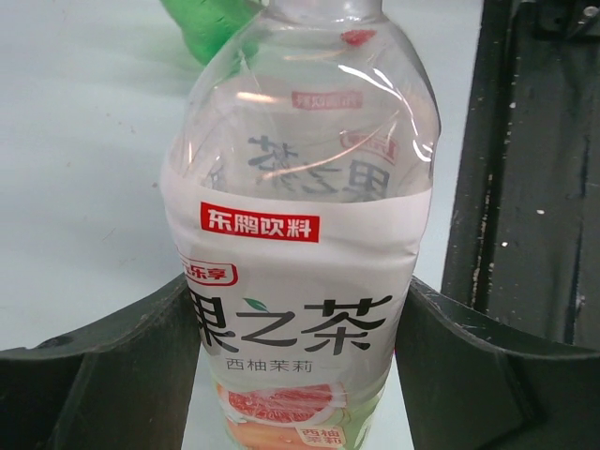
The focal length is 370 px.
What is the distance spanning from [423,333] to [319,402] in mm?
47

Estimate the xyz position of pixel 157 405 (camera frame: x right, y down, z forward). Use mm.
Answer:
(-38, 46, 94)

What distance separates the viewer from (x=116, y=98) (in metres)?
0.333

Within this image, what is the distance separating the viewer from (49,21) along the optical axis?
357 millimetres

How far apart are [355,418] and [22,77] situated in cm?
41.7

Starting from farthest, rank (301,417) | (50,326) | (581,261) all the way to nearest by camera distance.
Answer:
(50,326) → (581,261) → (301,417)

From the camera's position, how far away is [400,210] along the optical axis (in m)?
0.093

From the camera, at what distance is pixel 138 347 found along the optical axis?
0.271 ft

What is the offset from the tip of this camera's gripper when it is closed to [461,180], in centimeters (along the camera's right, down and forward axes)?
(12.9, -5.6, 14.4)

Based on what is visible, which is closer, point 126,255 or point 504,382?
point 504,382

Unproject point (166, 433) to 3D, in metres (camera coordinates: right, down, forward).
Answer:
(-0.038, 0.057, 0.100)

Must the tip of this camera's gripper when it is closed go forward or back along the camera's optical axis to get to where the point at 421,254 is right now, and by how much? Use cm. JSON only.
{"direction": "forward", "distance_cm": 13.4}

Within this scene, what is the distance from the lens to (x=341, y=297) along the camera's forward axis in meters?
0.103

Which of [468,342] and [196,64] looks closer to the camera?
[468,342]

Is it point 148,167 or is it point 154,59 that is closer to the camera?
point 148,167

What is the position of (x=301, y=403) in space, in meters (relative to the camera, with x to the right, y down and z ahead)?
(-0.001, 0.061, 0.126)

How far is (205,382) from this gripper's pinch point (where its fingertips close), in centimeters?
18.0

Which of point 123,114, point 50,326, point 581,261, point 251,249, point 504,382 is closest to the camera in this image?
point 504,382

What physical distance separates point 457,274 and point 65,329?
31.6 cm

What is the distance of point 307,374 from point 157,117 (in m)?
0.285

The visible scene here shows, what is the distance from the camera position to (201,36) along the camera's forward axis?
280mm

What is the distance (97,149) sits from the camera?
32.5cm

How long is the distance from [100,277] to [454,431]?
297 mm

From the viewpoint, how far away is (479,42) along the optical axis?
1.039 ft

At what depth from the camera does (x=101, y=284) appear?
0.986 feet

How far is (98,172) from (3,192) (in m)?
0.091

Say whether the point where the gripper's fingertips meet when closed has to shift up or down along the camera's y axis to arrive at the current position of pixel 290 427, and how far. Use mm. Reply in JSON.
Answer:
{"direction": "down", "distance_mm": 55}
